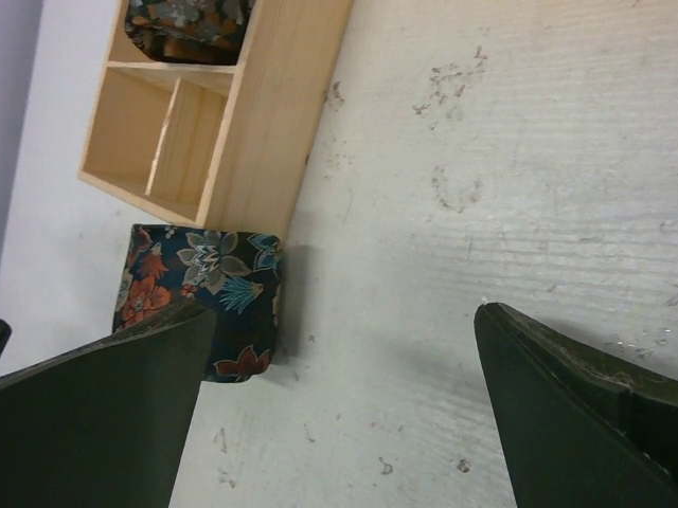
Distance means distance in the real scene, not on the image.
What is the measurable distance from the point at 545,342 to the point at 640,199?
81 mm

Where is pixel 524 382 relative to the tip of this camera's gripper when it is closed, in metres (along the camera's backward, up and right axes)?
(0.040, -0.013, 0.044)

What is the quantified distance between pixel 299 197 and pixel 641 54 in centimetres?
16.5

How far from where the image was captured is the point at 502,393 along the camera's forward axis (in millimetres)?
126

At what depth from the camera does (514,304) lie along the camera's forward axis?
0.173 m

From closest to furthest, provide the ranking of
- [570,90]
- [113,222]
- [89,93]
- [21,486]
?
[21,486]
[570,90]
[113,222]
[89,93]

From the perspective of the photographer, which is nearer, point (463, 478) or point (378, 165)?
point (463, 478)

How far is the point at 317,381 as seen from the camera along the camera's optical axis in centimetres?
23.1

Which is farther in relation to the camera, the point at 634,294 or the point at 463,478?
the point at 463,478

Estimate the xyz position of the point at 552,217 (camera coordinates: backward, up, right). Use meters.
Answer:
(-0.167, 0.013, 0.079)

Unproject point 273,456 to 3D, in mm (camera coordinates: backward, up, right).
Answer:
(-244, -108, -34)

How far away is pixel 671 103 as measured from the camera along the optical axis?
0.482ft

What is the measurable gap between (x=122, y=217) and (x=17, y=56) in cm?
38.8

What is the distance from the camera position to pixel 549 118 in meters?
0.172

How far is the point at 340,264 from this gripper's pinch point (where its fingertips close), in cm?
8.1

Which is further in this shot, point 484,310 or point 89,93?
point 89,93

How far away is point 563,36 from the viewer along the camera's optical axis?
0.171 metres

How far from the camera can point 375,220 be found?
0.718ft

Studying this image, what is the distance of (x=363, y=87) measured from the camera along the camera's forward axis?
233mm

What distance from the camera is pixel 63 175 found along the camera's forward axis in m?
0.484

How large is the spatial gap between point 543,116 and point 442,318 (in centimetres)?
8.9

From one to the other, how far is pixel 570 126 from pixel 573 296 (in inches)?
2.47

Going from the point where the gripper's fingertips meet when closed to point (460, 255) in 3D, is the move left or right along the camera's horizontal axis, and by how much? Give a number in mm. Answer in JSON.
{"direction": "right", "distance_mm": 49}

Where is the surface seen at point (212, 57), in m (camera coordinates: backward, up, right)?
(-0.228, 0.097, -0.062)

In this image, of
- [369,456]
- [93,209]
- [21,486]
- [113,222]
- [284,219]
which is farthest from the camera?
[93,209]

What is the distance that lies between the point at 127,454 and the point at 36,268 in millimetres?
494

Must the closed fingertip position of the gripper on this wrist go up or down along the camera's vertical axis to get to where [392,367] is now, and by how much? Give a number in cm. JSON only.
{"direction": "down", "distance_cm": 3.3}
